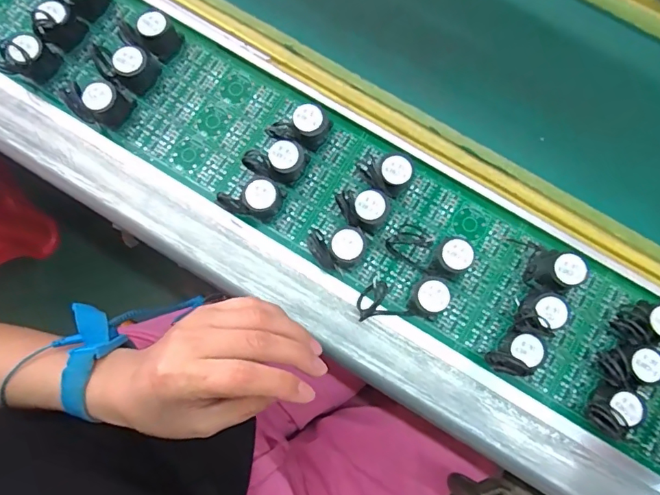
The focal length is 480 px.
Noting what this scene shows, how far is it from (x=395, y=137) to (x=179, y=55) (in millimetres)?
178

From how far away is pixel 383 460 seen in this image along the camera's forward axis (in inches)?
18.00

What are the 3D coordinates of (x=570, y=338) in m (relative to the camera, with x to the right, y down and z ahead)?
(0.168, 0.063, 0.335)

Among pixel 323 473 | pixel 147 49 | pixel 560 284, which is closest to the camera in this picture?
pixel 560 284

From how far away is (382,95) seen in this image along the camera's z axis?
0.355 metres

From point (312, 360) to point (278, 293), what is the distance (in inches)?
2.31

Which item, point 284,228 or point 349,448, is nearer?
point 284,228

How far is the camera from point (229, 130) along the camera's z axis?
1.194ft

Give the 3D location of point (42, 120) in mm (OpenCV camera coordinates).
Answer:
(-210, -93, 356)

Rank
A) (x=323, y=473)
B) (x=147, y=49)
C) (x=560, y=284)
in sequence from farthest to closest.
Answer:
(x=323, y=473), (x=147, y=49), (x=560, y=284)

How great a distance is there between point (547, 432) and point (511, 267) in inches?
4.39

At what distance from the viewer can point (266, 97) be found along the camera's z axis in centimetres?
36.9

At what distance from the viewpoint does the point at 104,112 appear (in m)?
0.355

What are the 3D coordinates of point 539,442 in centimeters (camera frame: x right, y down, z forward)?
(13.6, 12.7, 31.1)

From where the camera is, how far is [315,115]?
0.338m

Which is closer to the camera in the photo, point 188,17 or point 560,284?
point 560,284

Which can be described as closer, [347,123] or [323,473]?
[347,123]

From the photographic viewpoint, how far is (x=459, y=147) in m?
0.348

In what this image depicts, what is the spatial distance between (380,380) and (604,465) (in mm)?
154

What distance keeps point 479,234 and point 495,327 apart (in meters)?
0.067

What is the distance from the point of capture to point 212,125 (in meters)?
0.365

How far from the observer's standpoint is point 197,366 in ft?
0.850

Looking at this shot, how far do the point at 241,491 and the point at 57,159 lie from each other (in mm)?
281
